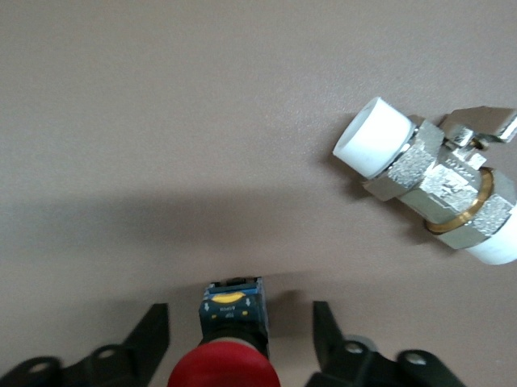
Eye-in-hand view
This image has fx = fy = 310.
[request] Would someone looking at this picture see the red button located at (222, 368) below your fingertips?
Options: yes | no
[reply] yes
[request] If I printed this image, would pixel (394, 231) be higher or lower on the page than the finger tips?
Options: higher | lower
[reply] higher
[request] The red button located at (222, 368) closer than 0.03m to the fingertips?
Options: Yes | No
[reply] No
